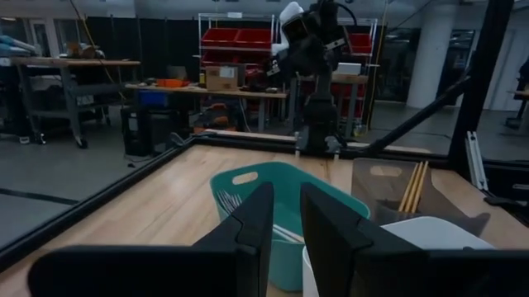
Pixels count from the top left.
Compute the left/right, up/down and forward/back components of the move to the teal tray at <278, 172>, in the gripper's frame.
Right 1.0 centimeters, down 14.9 centimeters and forward 34.9 centimeters.
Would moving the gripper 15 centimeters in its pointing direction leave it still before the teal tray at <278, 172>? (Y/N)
Y.
